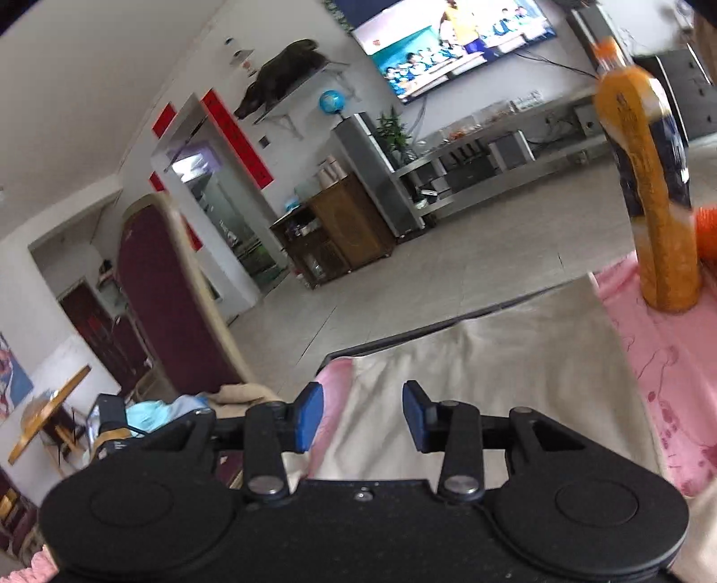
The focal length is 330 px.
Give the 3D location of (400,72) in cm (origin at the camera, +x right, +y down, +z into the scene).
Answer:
(23.4, -159.2, 181.5)

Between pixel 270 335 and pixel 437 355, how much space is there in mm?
2193

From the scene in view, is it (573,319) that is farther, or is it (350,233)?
(350,233)

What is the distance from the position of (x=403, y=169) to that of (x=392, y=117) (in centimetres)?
41.7

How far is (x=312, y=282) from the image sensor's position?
275.5 cm

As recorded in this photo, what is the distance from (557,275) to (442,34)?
1.718 m

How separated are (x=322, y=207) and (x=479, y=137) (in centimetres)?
117.2

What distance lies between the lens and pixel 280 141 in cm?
244.7

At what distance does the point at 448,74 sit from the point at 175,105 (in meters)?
2.615

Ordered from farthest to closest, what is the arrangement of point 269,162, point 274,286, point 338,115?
1. point 274,286
2. point 269,162
3. point 338,115

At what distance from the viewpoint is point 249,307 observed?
12.116ft

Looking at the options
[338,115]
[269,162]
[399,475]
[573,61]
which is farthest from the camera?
[269,162]

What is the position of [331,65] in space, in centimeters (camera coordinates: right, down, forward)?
(-22.7, -165.2, 180.6)

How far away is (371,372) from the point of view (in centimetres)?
53.8

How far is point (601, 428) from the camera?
238 mm

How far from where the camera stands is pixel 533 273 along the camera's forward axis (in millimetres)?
1183

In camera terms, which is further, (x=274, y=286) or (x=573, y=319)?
(x=274, y=286)

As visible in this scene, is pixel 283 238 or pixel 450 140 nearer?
pixel 450 140

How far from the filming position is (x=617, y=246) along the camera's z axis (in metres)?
0.976

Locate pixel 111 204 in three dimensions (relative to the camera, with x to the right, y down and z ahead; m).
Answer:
(-3.600, -1.501, 3.546)

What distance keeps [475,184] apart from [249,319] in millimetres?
2490

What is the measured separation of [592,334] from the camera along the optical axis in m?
0.330

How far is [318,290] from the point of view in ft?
8.732
